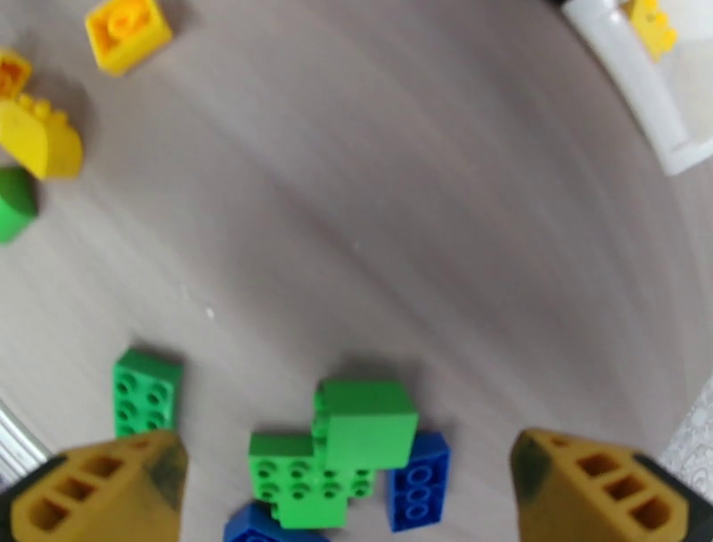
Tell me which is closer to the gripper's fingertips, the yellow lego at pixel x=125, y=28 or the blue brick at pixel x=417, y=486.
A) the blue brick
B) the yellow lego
A

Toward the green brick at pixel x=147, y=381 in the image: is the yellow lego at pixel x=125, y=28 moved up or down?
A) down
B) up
A

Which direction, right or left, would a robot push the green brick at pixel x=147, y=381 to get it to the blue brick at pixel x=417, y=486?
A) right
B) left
A

